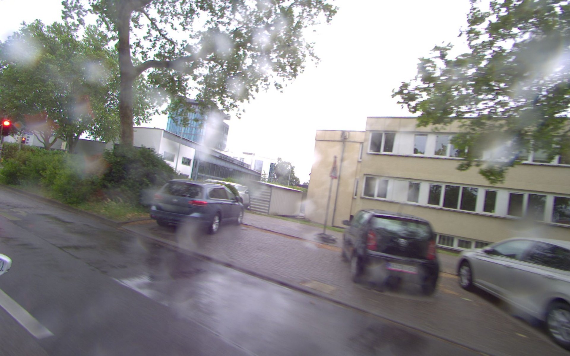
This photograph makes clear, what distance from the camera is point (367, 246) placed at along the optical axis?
18.4ft

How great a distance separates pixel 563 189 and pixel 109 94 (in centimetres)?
4802

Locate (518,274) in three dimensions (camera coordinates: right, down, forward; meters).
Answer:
(4.07, 1.50, 5.14)

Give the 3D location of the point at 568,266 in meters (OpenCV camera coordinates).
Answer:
(4.23, 1.16, 4.38)

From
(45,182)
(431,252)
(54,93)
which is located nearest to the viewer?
(431,252)

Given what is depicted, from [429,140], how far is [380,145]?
109 inches

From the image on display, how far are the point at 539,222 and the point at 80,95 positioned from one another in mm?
47740

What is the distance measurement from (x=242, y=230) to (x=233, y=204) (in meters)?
0.97

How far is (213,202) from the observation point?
846 centimetres

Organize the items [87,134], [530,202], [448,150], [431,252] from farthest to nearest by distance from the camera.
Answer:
[87,134] > [530,202] > [448,150] > [431,252]

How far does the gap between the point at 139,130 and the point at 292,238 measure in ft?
171

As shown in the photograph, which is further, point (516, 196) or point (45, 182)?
point (516, 196)

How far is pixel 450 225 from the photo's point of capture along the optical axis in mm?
16277

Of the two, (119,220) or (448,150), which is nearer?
(119,220)

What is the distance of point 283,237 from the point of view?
1013 cm

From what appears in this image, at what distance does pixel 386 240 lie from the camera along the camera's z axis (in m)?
5.57

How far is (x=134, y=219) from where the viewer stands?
899 cm

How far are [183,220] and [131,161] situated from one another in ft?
14.8

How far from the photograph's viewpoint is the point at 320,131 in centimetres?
2466

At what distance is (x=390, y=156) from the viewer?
1821 cm

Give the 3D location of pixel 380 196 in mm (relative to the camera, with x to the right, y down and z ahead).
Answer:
(5885, 621, 18392)

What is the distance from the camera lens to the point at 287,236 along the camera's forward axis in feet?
34.4
